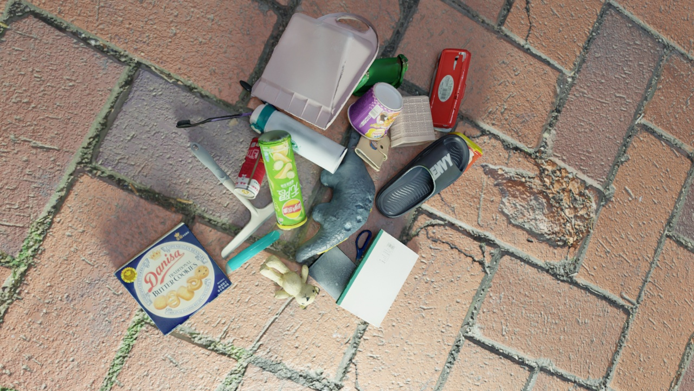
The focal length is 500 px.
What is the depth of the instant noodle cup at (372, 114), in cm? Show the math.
Opposite edges: (355, 130), (399, 91)
True size parallel to the image plane ≈ 13.6 cm
Size in pixels = √((399 − 355)² + (130 − 91)²) = 59 px
Depth = focal length × true size / size in pixels = 500 × 13.6 / 59 = 115.3 cm
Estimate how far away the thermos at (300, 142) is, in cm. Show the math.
Opposite edges: (252, 112), (341, 162)
True size parallel to the image plane ≈ 23.1 cm
Size in pixels = √((341 − 252)² + (162 − 112)²) = 102 px
Depth = focal length × true size / size in pixels = 500 × 23.1 / 102 = 113.2 cm
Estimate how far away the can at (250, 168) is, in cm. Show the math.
Opposite edges: (257, 137), (238, 192)
True size parallel to the image plane ≈ 13.0 cm
Size in pixels = √((257 − 238)² + (192 − 137)²) = 58 px
Depth = focal length × true size / size in pixels = 500 × 13.0 / 58 = 112.1 cm
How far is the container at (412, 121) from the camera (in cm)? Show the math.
Opposite edges: (412, 96), (412, 145)
True size parallel to the image plane ≈ 12.1 cm
Size in pixels = 145 − 96 = 49 px
Depth = focal length × true size / size in pixels = 500 × 12.1 / 49 = 123.5 cm
